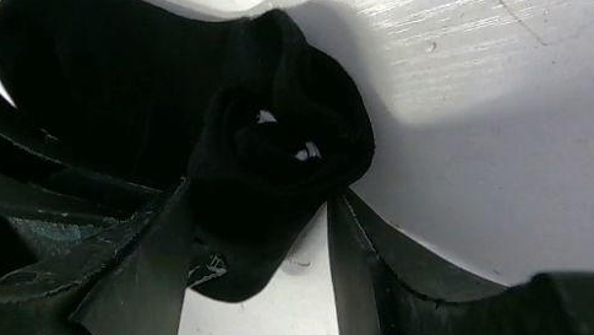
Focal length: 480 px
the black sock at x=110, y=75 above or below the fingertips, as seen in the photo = above
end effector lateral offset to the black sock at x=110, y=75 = 6 cm left
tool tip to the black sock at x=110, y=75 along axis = 6 cm
